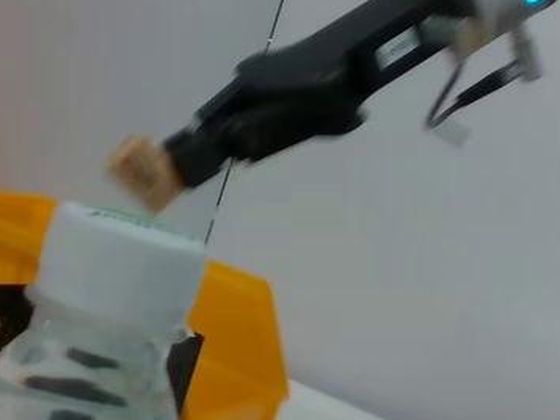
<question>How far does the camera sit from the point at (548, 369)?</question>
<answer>approximately 33.7 inches</answer>
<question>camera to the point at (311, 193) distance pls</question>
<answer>approximately 36.4 inches</answer>
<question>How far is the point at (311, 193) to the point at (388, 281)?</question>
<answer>approximately 4.4 inches</answer>
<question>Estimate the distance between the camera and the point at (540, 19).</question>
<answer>approximately 34.0 inches</answer>
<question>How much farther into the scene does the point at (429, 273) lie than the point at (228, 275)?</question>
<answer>approximately 11.6 inches</answer>
